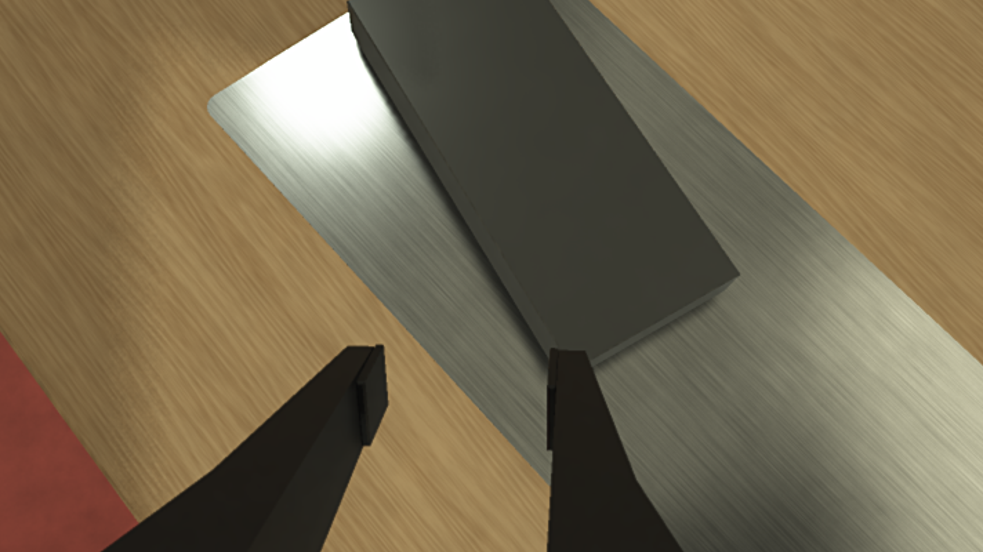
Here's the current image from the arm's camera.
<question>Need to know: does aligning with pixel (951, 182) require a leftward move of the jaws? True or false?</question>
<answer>False.</answer>
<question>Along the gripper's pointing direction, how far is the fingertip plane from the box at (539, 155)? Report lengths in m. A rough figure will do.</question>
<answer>0.24 m.</answer>
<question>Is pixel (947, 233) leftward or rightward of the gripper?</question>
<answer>Right.</answer>
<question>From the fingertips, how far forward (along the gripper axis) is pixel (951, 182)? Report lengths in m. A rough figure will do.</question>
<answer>0.31 m.</answer>
